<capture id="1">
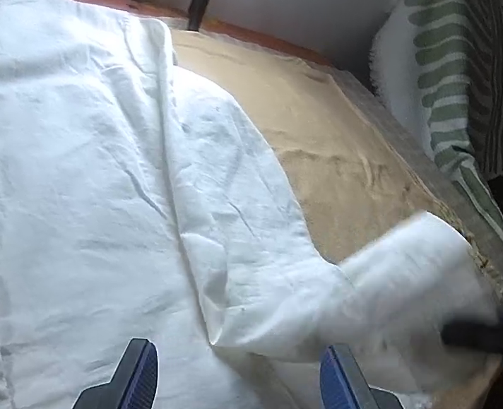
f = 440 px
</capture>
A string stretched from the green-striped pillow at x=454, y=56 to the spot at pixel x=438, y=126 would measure 15 cm.
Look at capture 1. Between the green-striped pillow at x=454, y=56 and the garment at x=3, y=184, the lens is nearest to the garment.
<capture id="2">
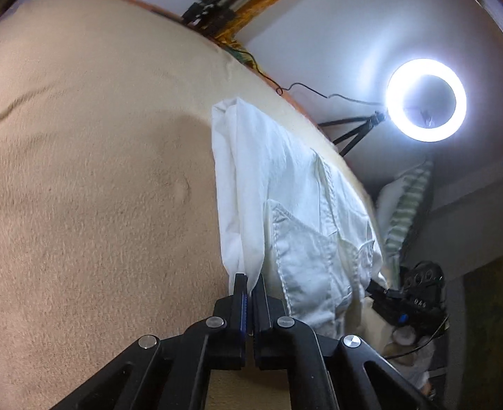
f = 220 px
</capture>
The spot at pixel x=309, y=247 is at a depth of 16 cm.
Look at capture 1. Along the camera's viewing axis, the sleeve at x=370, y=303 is 19 cm out.
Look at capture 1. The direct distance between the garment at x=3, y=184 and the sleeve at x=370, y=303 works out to 21 cm.
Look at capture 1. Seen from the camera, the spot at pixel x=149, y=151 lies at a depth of 31 cm.
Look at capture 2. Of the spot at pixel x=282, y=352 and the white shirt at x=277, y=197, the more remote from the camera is the white shirt at x=277, y=197.
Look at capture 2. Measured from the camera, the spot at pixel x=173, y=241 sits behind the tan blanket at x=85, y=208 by 3 cm.
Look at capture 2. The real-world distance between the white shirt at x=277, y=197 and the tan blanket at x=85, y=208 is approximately 12 cm.
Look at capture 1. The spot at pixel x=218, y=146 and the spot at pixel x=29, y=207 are 17 cm apart.
